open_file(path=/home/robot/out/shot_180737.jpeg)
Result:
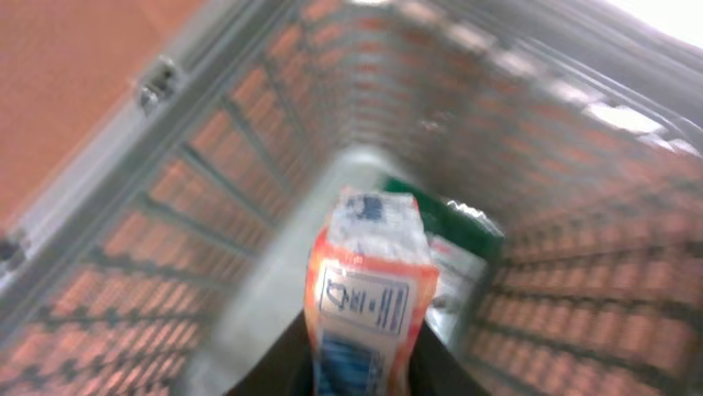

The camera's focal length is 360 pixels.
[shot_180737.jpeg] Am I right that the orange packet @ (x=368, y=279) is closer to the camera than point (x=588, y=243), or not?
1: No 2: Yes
2: Yes
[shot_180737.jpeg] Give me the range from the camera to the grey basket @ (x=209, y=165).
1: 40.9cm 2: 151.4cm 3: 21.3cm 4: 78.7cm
3: 21.3cm
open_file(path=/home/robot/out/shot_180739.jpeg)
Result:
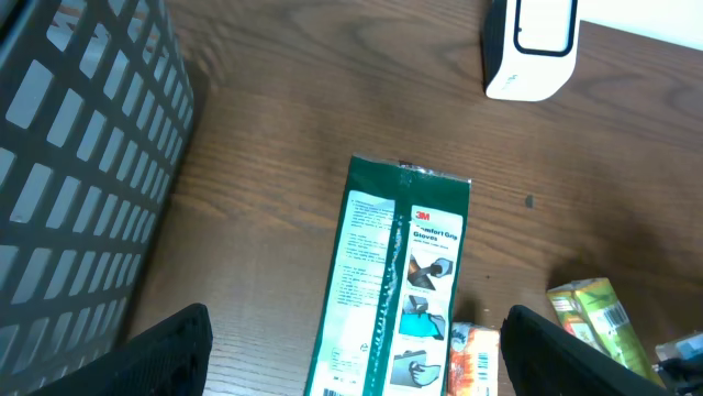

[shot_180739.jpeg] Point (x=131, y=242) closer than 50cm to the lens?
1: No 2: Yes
2: Yes
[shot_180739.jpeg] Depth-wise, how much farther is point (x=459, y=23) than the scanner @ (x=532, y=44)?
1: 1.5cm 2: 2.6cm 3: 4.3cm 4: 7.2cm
4: 7.2cm
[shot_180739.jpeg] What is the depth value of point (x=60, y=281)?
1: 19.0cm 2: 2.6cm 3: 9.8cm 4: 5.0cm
1: 19.0cm
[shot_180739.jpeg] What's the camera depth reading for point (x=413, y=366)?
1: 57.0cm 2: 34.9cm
2: 34.9cm
